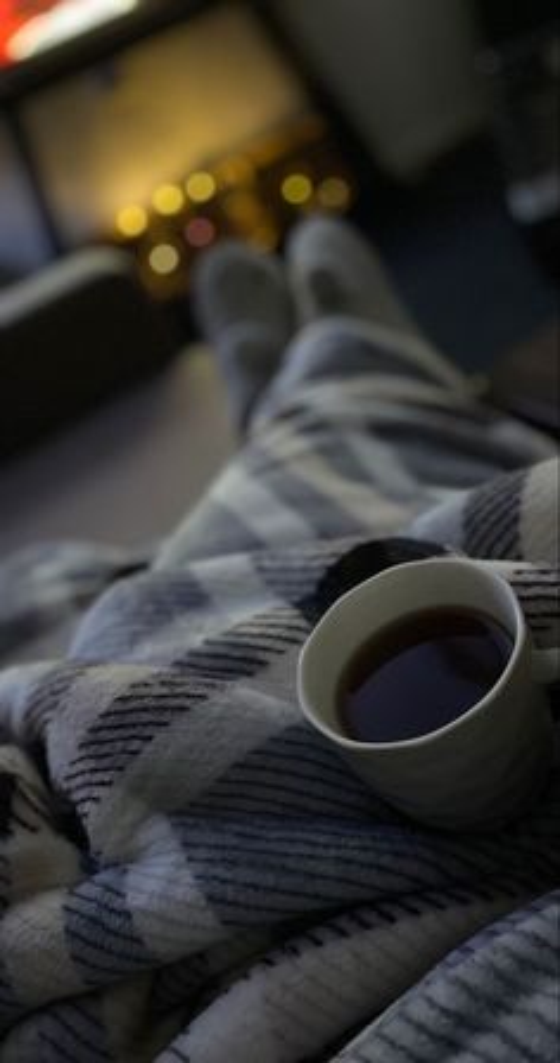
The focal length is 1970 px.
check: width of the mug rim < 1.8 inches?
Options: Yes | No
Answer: No
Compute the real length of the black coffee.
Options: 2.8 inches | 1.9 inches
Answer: 2.8 inches
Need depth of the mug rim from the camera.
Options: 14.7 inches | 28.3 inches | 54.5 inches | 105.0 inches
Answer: 28.3 inches
